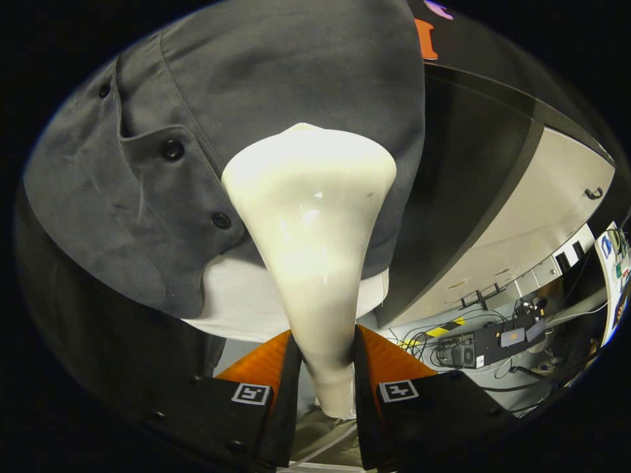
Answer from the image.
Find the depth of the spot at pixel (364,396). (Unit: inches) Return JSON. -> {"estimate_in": 2.4}
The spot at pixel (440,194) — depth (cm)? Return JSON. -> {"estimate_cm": 16.5}
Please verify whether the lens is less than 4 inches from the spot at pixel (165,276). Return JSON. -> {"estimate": false}
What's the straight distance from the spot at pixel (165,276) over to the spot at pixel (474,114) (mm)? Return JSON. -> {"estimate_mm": 325}
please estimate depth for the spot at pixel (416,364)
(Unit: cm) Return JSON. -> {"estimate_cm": 7.9}
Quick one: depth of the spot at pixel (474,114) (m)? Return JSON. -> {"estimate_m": 0.081}
